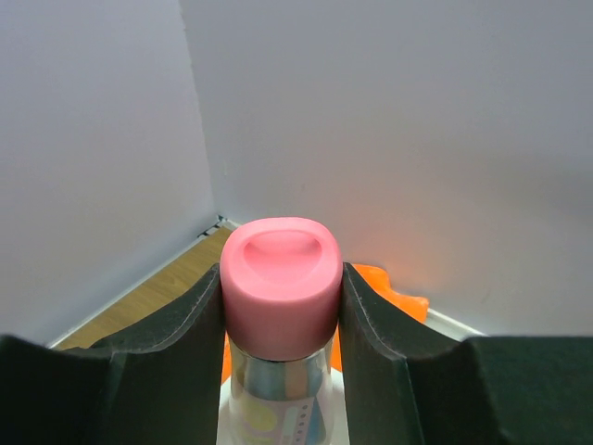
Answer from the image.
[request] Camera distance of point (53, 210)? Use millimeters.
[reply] It's about 482 mm away.
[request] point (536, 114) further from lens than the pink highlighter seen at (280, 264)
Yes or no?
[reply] yes
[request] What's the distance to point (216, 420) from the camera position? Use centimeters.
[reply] Point (216, 420) sits about 11.2 cm away.
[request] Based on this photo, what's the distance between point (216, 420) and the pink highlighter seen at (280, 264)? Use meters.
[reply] That's roughly 0.052 m.
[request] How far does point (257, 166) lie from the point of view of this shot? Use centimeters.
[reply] The camera is 63.0 cm from point (257, 166).
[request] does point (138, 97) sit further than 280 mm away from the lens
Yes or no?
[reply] yes
